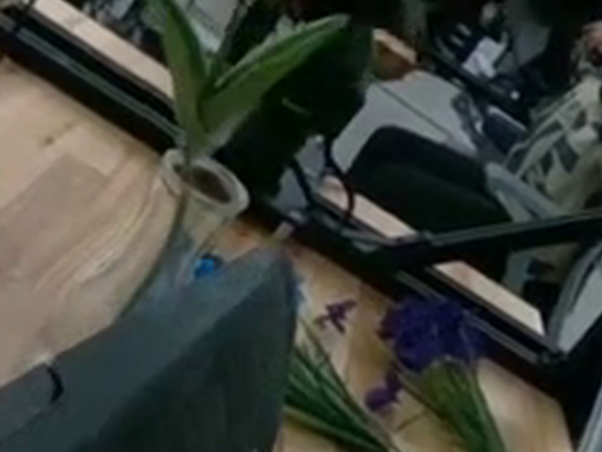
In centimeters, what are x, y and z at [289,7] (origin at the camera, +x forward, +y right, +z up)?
(53.0, -0.5, 12.4)

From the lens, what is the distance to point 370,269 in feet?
2.87

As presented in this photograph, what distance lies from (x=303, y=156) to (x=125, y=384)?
804 millimetres

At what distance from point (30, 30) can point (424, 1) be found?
0.47m

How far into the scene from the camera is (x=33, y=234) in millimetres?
653

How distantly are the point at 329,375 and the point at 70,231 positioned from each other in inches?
7.92

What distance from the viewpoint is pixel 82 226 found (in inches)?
27.27

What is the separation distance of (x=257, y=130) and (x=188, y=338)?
0.74 m

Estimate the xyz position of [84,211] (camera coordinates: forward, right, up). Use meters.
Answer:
(0.709, -0.148, 0.012)

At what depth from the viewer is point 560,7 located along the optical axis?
0.50 m

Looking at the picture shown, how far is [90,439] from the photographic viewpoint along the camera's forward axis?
0.07 m

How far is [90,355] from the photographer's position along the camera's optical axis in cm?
8.3

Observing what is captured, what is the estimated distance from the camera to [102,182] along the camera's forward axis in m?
0.76

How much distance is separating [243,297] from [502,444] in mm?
666

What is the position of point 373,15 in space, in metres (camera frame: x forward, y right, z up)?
(0.511, 0.040, 0.116)

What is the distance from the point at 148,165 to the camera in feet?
2.71

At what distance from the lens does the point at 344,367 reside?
2.401 feet
